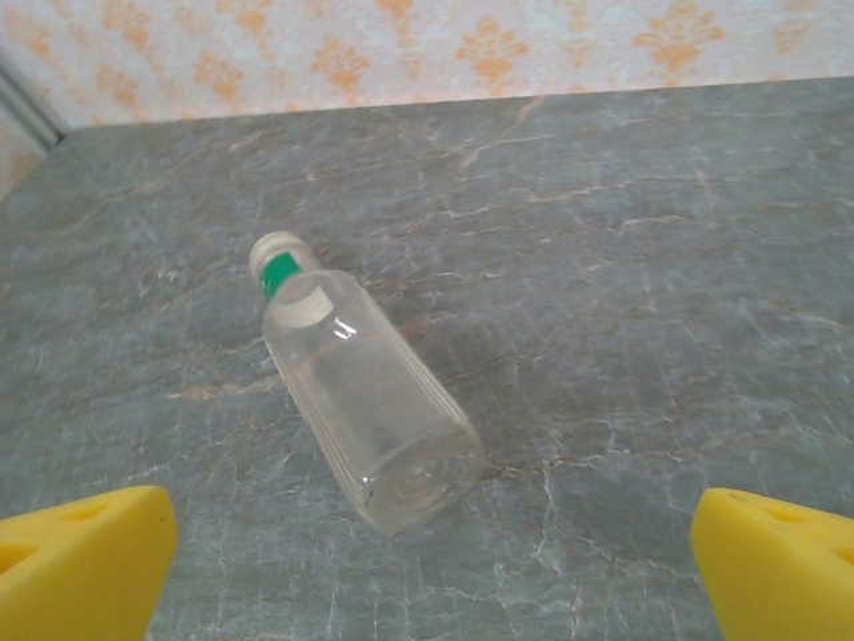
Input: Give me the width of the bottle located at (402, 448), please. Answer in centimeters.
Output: 5.9
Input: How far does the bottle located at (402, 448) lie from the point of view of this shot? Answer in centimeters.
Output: 20.8
